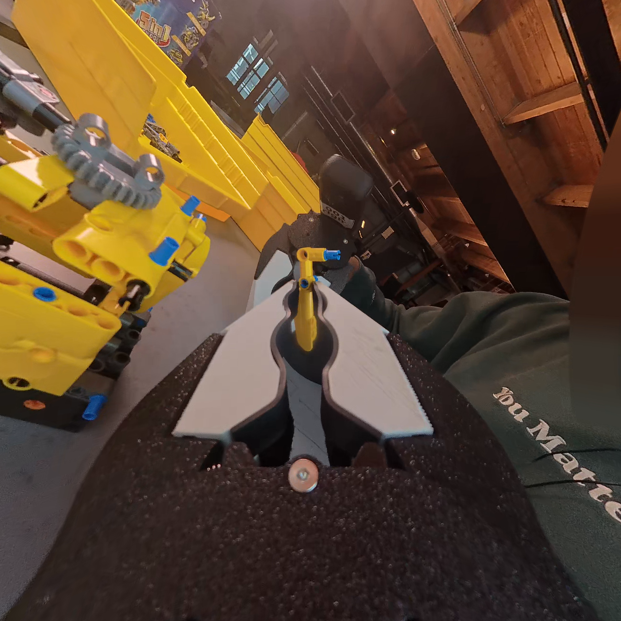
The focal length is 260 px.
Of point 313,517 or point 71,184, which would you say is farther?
point 71,184

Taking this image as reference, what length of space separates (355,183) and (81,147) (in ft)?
0.57

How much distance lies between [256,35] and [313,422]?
5.44 metres

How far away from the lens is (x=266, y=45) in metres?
3.85

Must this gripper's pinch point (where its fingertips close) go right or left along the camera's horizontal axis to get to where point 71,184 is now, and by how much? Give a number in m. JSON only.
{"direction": "left", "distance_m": 0.070}

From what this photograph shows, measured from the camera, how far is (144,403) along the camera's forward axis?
71 mm

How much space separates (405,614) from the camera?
37 mm

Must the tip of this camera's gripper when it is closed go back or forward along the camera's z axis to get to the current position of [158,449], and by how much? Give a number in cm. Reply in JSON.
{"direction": "back", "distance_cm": 9.3}

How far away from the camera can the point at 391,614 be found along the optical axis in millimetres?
37

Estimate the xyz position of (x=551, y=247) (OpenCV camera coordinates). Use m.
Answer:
(3.534, -0.923, 3.824)

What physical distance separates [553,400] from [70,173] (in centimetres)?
34.6

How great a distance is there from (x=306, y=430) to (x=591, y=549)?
0.20 metres

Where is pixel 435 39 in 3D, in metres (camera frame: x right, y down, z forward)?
(1.405, -3.048, 2.935)

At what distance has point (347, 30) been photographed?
3570mm

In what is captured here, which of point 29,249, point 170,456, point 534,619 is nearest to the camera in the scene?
point 534,619

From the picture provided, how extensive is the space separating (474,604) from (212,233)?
0.41m

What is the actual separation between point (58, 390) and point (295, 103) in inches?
223.65

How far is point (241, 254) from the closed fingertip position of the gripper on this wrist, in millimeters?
297

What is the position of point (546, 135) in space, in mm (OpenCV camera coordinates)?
(2899, -2155, 3205)

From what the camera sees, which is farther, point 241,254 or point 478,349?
point 241,254

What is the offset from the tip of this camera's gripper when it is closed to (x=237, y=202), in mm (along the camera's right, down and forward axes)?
(-111, -150, 244)

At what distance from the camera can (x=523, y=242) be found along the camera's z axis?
385.8 cm

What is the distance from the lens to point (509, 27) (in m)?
2.70

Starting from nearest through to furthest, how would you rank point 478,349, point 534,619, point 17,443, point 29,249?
point 534,619 → point 17,443 → point 29,249 → point 478,349

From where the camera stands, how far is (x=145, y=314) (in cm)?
14.9

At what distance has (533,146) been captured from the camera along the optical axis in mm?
3380

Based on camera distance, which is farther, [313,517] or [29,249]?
[29,249]
